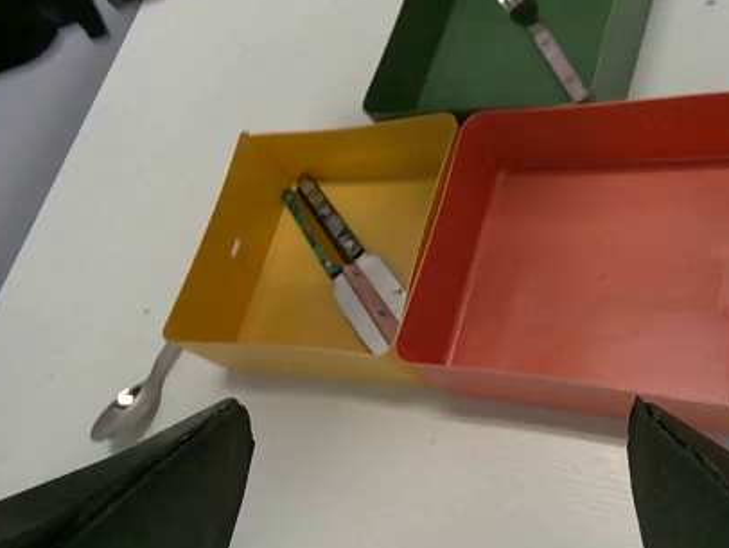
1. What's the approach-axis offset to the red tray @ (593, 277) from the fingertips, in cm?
The red tray @ (593, 277): 23.6 centimetres.
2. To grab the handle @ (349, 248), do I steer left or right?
My answer: left.
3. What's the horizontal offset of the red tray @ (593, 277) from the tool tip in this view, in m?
0.086 metres right, roughly.
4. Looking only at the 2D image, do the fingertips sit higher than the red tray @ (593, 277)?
No.
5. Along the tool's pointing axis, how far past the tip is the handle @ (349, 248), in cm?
31.5 centimetres more.
